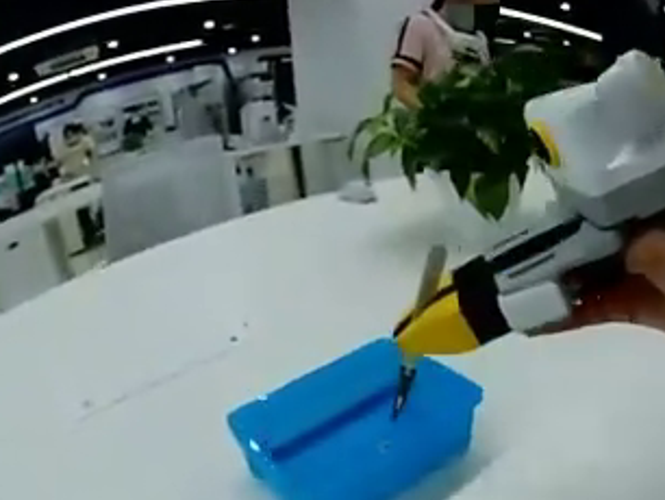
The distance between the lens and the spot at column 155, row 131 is 5.003 metres.
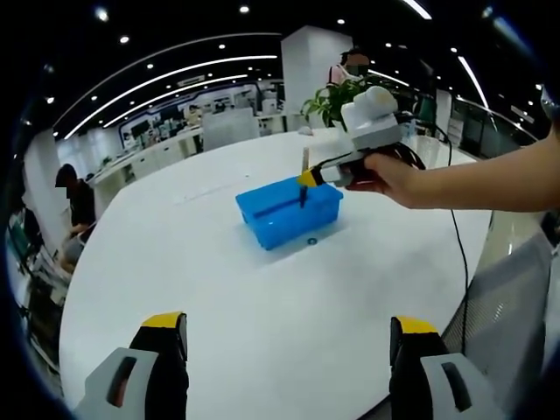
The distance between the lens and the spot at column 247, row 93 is 4.170 metres.
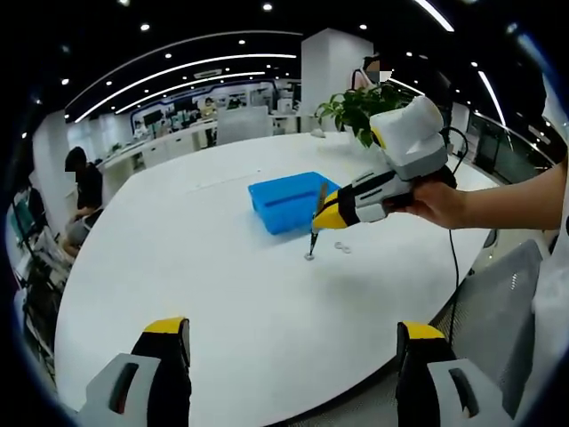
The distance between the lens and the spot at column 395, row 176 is 0.180 metres.
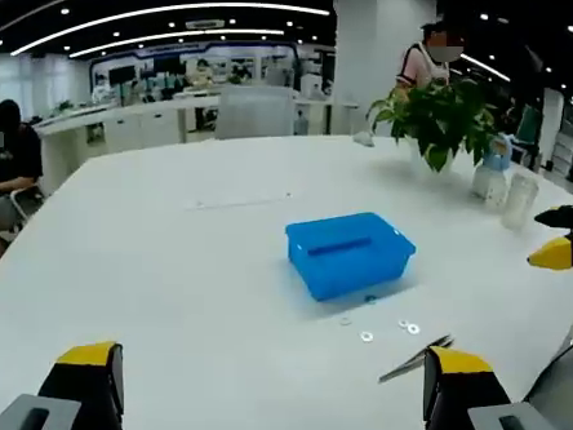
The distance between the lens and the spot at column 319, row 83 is 3.074 metres.
